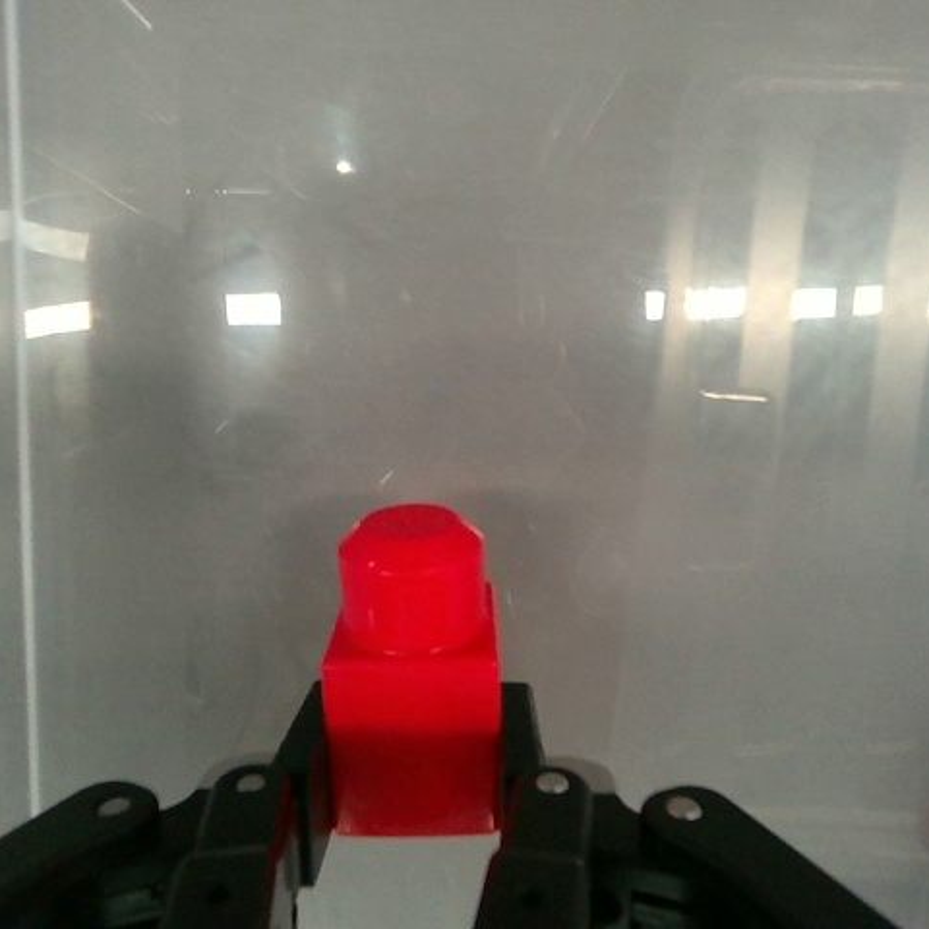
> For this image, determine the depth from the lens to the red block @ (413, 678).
Around 13.0 centimeters.
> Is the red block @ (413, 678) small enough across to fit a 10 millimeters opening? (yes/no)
no
